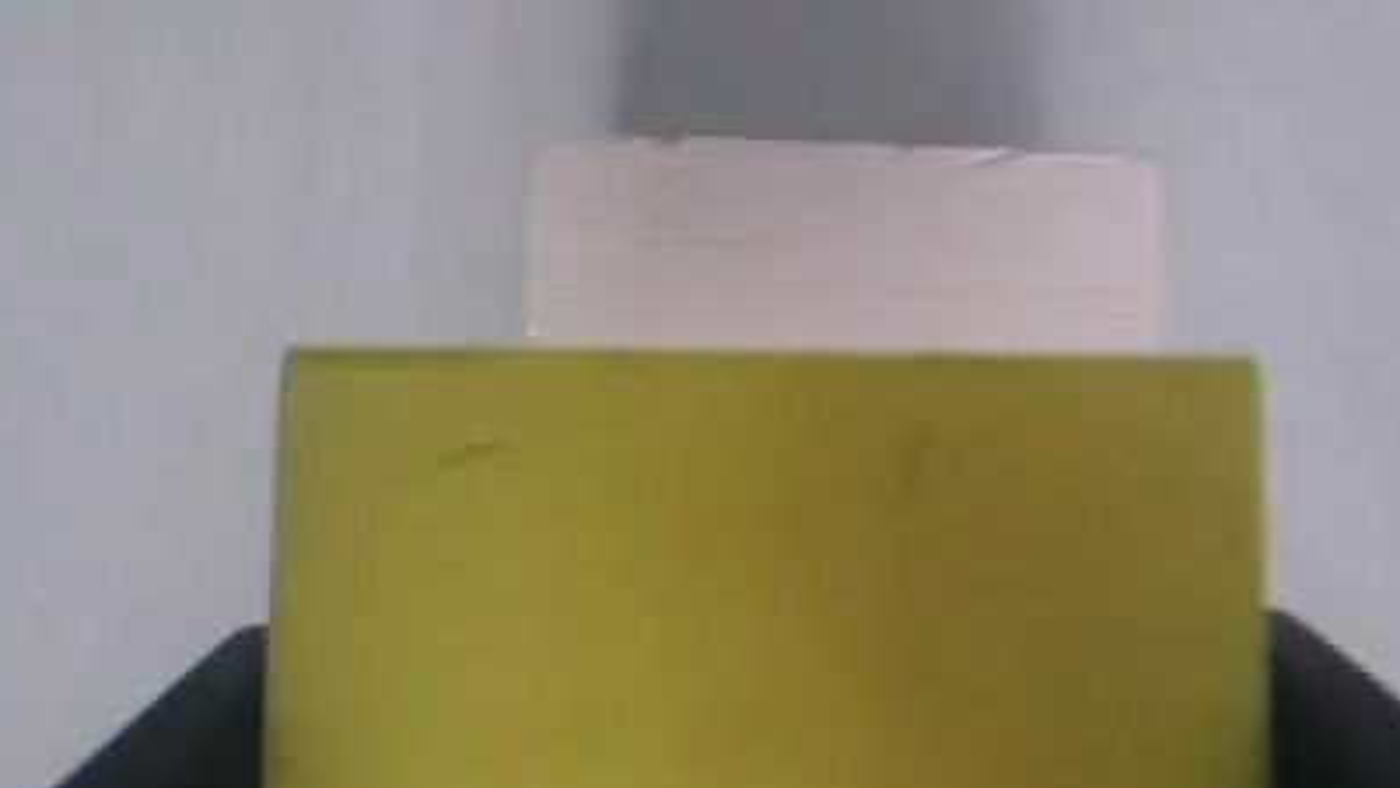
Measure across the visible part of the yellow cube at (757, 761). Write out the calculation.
Actual size ≈ 5.7 cm
Edges: (267, 761), (1265, 761)
Size in pixels = 1265 - 267 = 998 px
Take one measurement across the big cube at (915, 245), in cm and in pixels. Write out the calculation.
Actual size ≈ 8.2 cm
Edges: (526, 241), (1163, 248)
Size in pixels = √((1163 - 526)² + (248 - 241)²) = 637 px
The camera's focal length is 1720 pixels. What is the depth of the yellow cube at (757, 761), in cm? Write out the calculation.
Distance = focal length · actual size / size in pixels = 1720 · 5.7 / 998 = 9.8 cm
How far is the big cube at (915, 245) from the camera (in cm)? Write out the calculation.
Distance = focal length · actual size / size in pixels = 1720 · 8.2 / 637 = 22.1 cm
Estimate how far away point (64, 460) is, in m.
0.296
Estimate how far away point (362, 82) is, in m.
0.307
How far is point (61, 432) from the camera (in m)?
0.296
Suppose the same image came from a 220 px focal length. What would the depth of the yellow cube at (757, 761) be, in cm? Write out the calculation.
Distance = focal length · actual size / size in pixels = 220 · 5.7 / 998 = 1.3 cm
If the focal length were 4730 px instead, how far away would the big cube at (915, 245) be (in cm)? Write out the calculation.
Distance = focal length · actual size / size in pixels = 4730 · 8.2 / 637 = 60.9 cm
